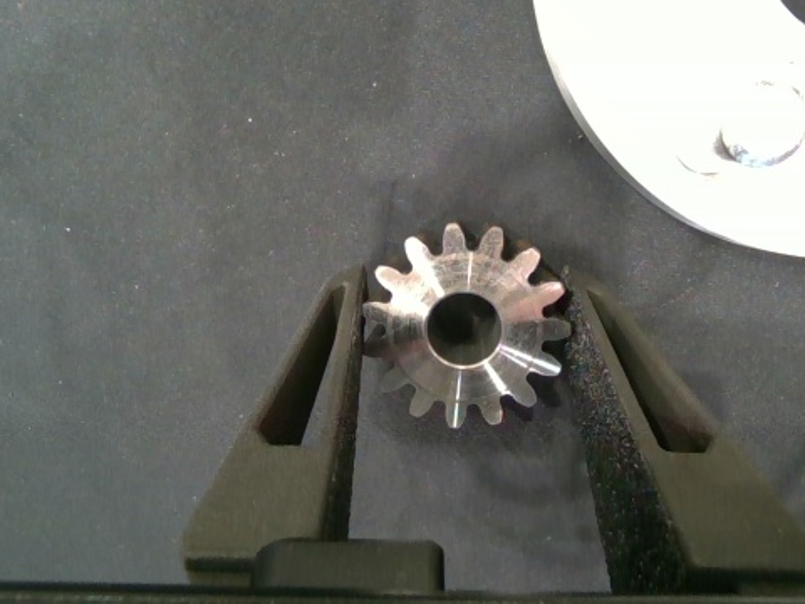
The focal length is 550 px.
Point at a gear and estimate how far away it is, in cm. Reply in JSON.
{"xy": [462, 328], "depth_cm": 11.9}
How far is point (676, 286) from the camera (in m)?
0.129
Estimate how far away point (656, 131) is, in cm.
11.7
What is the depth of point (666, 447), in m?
0.086
